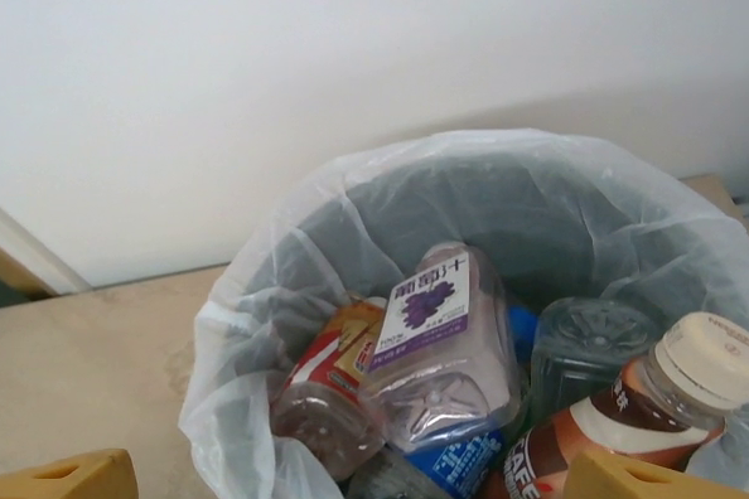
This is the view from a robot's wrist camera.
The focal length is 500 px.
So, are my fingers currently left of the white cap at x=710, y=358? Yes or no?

Yes.

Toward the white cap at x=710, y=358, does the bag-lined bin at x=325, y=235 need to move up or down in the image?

down

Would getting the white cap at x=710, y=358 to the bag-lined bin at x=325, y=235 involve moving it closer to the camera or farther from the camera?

farther

